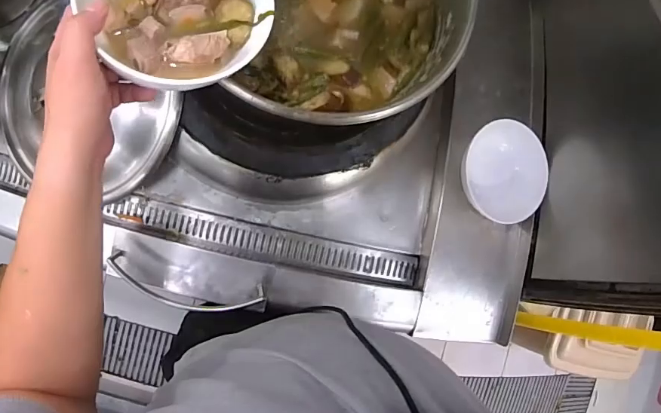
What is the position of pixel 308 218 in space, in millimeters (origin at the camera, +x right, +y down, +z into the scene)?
(-39, 20, 821)

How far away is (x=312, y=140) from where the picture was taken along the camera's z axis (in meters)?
0.691

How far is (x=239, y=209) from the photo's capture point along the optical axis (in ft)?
2.569

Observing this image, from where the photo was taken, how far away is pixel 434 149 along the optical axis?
859 mm

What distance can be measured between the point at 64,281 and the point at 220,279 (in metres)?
0.389

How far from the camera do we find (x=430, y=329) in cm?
80.2

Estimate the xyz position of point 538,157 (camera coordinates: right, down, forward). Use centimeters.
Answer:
(38.5, -7.1, 79.5)

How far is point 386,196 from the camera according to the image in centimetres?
84.1

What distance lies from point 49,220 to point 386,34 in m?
0.442

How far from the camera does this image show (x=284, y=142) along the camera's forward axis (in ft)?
2.245

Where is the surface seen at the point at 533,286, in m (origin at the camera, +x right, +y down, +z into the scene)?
(0.372, 0.159, 0.784)

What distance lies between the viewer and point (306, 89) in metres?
0.522

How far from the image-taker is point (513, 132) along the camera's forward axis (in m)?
0.790

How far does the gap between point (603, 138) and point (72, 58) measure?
82.6 cm

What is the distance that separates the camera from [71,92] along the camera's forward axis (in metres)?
0.282
